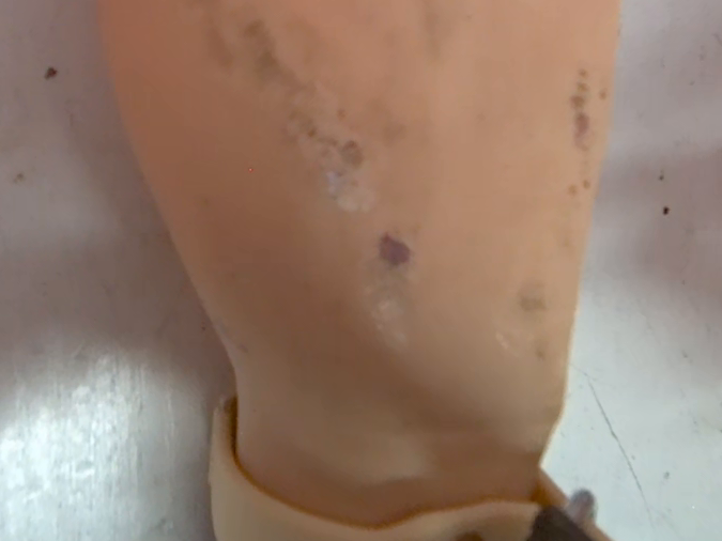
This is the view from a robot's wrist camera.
how far away is pixel (x=409, y=168) from the camera in this shot
A) 22.9 centimeters
B) 9.7 centimeters
C) 14.9 centimeters
D) 6.4 centimeters
B)
Checking: how far is pixel (x=68, y=126) from pixel (x=89, y=410)?
A) 4.7 centimeters
B) 1.8 centimeters
C) 2.9 centimeters
D) 7.5 centimeters
A)
dist pixel (x=686, y=105) to pixel (x=400, y=157)?
A) 7.5 centimeters
B) 23.2 centimeters
C) 11.0 centimeters
D) 15.9 centimeters
C)
From where the camera stands, is pixel (x=129, y=292) or pixel (x=400, y=157) closer?
A) pixel (x=129, y=292)
B) pixel (x=400, y=157)
B)
How far does pixel (x=68, y=126) lie from the point of view of this shot?
A) 6.4 centimeters
B) 10.6 centimeters
B)
Report the depth value at pixel (x=89, y=410).
A) 12.3 centimeters
B) 3.5 centimeters
C) 6.6 centimeters
D) 1.9 centimeters
A)
Can you measure pixel (x=129, y=292) to pixel (x=409, y=168)?
A) 1.2 centimeters
B) 2.5 centimeters
C) 0.6 centimeters
D) 5.4 centimeters
D)
Depth of pixel (x=629, y=245) from the viewer?
A) 8.2 centimeters
B) 18.3 centimeters
C) 12.2 centimeters
D) 27.3 centimeters
B)
